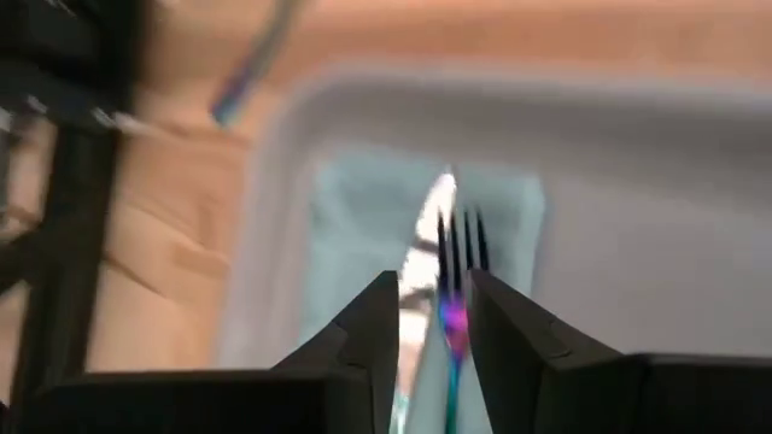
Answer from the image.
If pixel rows were numbered from the bottom of the photo upward, which of the knife at (425, 235) or the iridescent fork at (454, 316) would sit on a higher-numbered row? Answer in JSON.

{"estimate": "the knife"}

Looking from the bottom of the picture upward, is the knife at (425, 235) seen earlier than the iridescent fork at (454, 316)? Answer in JSON.

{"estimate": "no"}

